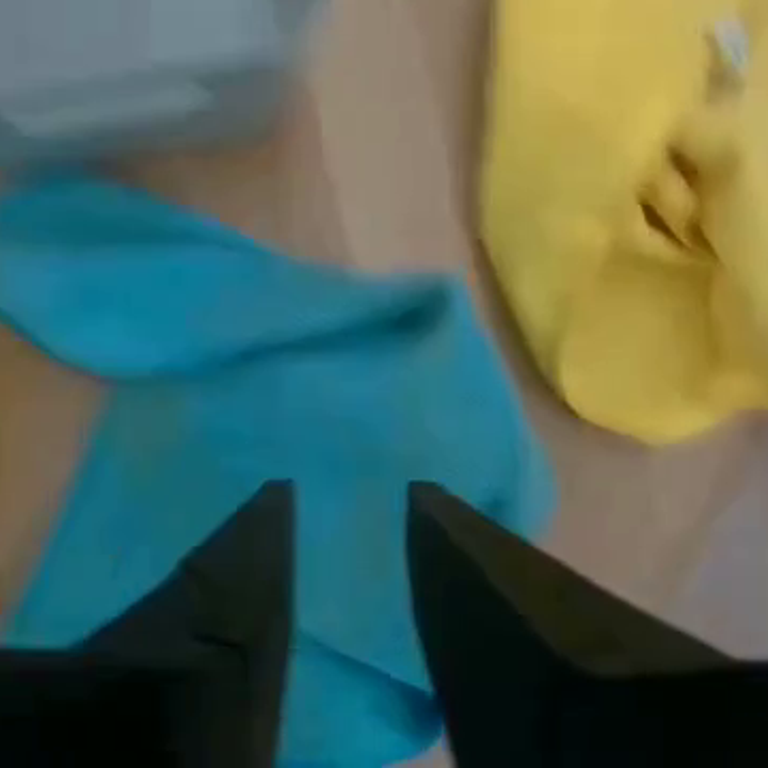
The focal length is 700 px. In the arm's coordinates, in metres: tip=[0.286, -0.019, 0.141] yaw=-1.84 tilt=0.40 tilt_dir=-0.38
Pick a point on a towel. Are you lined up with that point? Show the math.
Towel: pixel (726, 161)
Spot straight below the gripper: (304, 453)
Error right in the picture ≈ 0.130 m
Error up in the picture ≈ 0.095 m
Picture right, in the arm's axes = (cos(yaw), sin(yaw)) = (cos(-1.84), sin(-1.84)) = (-0.266, -0.964)
Picture up, in the arm's axes = (-sin(yaw), cos(yaw)) = (0.964, -0.266)
Move = error right × picture right + error up × picture up = 0.130 × (-0.266, -0.964) + 0.095 × (0.964, -0.266) = (0.057, -0.151) m
Goal = tip + move = (0.286, -0.019) + (0.057, -0.151) = (0.343, -0.170) m
Distance to move = √(0.057² + (-0.151)²) = 0.161 m
Lined up (within 0.02 m)? 0.161 ≥ 0.02, so no
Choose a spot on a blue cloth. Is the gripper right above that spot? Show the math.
Blue cloth: pixel (299, 372)
Spot straight below the gripper: (304, 453)
Error right in the picture ≈ -0.002 m
Error up in the picture ≈ 0.030 m
Picture right, in the arm's axes = (cos(yaw), sin(yaw)) = (cos(-1.84), sin(-1.84)) = (-0.266, -0.964)
Picture up, in the arm's axes = (-sin(yaw), cos(yaw)) = (0.964, -0.266)
Move = error right × picture right + error up × picture up = -0.002 × (-0.266, -0.964) + 0.030 × (0.964, -0.266) = (0.029, -0.006) m
Goal = tip + move = (0.286, -0.019) + (0.029, -0.006) = (0.315, -0.025) m
Distance to move = √(0.029² + (-0.006)²) = 0.030 m
Lined up (within 0.02 m)? 0.030 ≥ 0.02, so no
